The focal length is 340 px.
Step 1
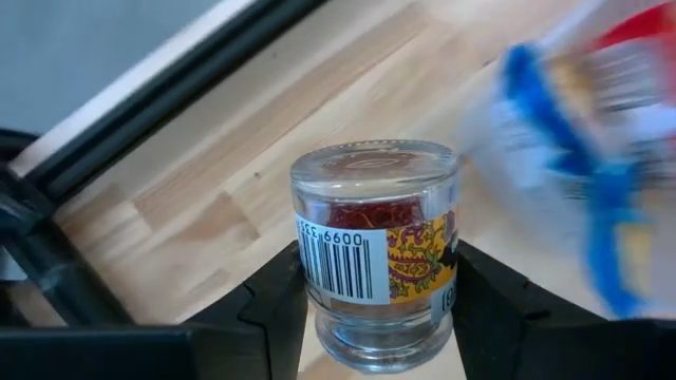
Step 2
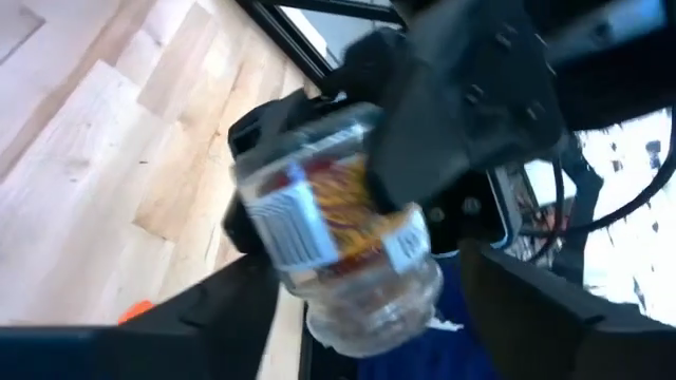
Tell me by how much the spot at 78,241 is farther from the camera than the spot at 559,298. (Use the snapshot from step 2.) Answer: About 7.7 inches.
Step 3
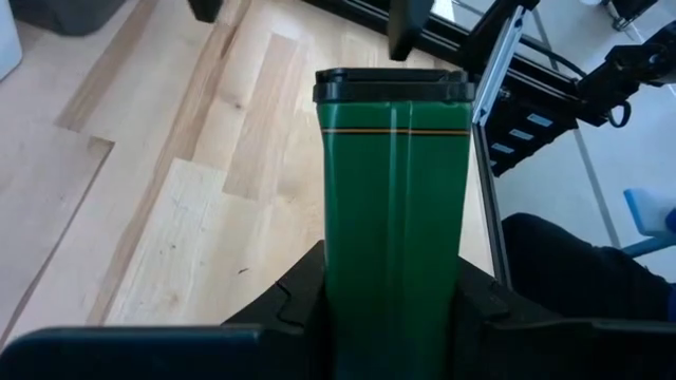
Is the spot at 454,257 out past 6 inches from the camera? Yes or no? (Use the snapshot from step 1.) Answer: No.
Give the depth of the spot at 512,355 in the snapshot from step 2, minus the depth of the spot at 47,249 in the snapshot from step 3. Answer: -5.5 inches.
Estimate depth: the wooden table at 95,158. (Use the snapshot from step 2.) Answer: About 11.5 inches.
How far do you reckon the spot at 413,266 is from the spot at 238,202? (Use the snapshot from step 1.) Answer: About 6.8 inches.
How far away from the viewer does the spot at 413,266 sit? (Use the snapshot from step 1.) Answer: About 3.0 inches.
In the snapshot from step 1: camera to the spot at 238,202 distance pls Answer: About 8.9 inches.
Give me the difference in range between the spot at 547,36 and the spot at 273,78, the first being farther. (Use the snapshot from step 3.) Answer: About 88.7 inches.
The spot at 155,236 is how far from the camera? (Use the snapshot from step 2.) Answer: About 12.3 inches.
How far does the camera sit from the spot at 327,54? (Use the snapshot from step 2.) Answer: About 30.0 inches.
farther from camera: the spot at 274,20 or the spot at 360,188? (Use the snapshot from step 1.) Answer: The spot at 274,20.
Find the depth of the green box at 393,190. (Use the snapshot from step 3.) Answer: About 2.5 inches.
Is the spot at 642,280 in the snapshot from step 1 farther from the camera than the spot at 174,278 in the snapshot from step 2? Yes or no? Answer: No.
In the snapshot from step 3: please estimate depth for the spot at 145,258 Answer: About 9.3 inches.
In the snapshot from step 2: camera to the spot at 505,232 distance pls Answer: About 6.3 inches.
